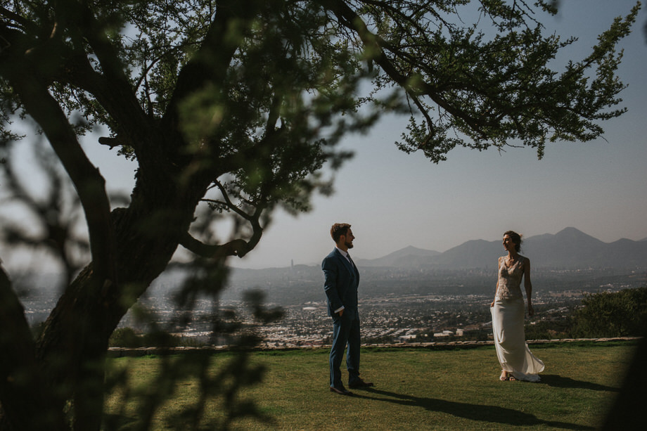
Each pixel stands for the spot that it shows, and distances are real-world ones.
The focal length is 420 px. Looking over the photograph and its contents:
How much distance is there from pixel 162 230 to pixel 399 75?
5.30 meters

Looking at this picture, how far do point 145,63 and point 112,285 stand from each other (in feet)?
8.77

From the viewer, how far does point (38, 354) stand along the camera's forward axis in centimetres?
203

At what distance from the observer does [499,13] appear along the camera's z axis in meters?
6.45

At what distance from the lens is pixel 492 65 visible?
6.68m

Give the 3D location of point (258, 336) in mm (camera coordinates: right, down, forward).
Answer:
(-209, 388, 1335)

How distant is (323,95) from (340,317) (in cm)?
491

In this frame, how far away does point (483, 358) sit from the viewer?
829 centimetres

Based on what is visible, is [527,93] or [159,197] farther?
[527,93]

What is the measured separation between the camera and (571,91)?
686cm

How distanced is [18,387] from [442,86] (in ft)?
21.5

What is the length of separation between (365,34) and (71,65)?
2.10 m

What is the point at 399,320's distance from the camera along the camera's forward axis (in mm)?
32750

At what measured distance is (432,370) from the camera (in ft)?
24.1

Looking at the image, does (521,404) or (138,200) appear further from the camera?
(521,404)

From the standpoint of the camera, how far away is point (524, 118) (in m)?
7.25

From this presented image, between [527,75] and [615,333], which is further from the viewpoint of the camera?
[615,333]

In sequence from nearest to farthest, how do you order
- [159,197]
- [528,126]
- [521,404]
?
[159,197] → [521,404] → [528,126]

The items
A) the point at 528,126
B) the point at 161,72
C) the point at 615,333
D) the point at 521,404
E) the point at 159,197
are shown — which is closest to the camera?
the point at 159,197

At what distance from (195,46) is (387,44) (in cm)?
315

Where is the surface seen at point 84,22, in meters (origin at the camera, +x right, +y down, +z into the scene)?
(-1.30, -1.05, 2.26)

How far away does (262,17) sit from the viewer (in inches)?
61.8

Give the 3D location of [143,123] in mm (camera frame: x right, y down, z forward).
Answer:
(-1221, -626, 2828)
